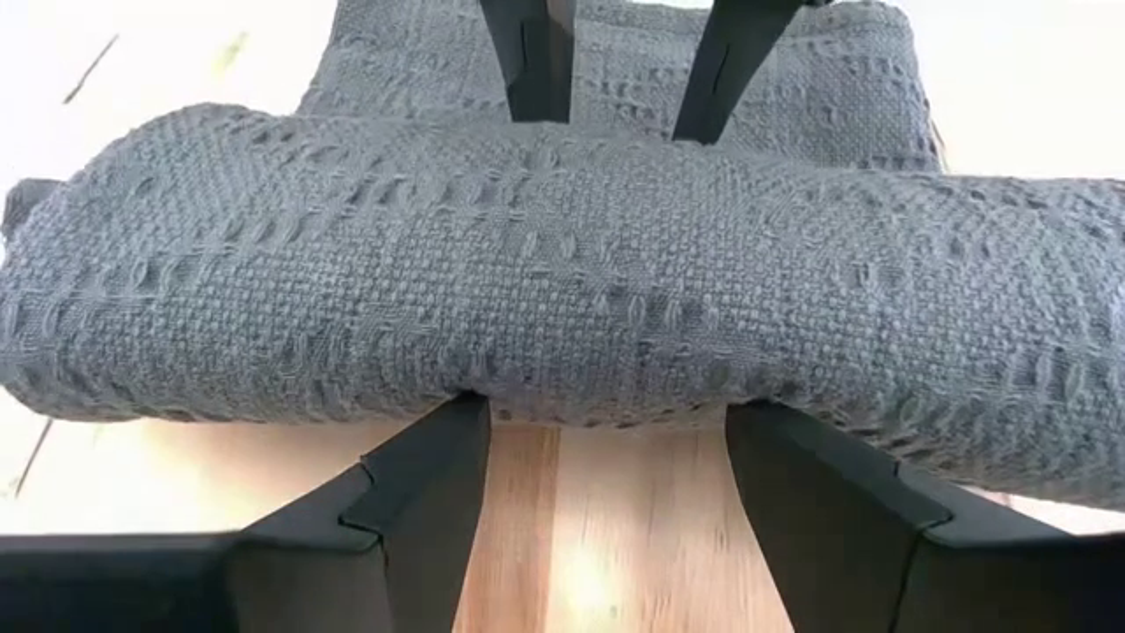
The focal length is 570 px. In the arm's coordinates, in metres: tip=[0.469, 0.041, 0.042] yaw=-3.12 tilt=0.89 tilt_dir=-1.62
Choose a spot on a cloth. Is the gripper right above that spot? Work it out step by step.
Cloth: at (329, 264)
Spot straight below the gripper: (616, 416)
Error right in the image ≈ -0.052 m
Error up in the image ≈ 0.016 m
Image right, in the arm's axes = (cos(yaw), sin(yaw)) = (cos(-3.12), sin(-3.12)) = (-1.000, -0.022)
Image up, in the arm's axes = (-sin(yaw), cos(yaw)) = (0.022, -1.000)
Move = error right × image right + error up × image up = -0.052 × (-1.000, -0.022) + 0.016 × (0.022, -1.000) = (0.052, -0.015) m
Goal = tip + move = (0.469, 0.041) + (0.052, -0.015) = (0.521, 0.026) m
Length of the move = √(0.052² + (-0.015)²) = 0.054 m
Lined up (within 0.02 m)? 0.054 ≥ 0.02, so no
